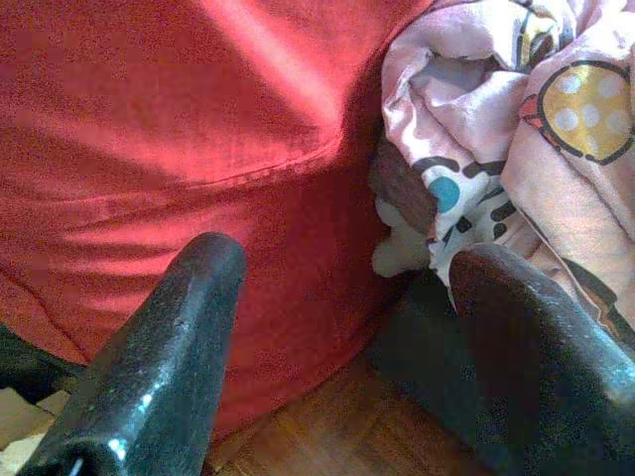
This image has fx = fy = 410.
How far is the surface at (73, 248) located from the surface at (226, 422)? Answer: Roughly 15in
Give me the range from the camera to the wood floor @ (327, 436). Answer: Roughly 22in
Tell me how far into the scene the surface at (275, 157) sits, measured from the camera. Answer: Roughly 10in
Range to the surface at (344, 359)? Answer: Roughly 24in
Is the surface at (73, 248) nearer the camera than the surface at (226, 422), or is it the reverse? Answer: The surface at (73, 248)
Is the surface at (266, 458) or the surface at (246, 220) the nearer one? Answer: The surface at (246, 220)
